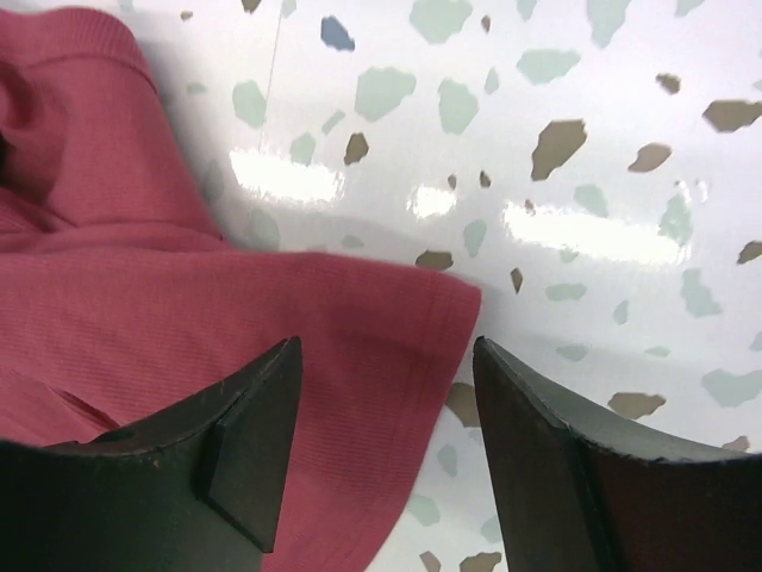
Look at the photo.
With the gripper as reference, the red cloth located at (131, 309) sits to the left.
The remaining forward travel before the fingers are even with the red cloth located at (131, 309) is 0.010 metres.
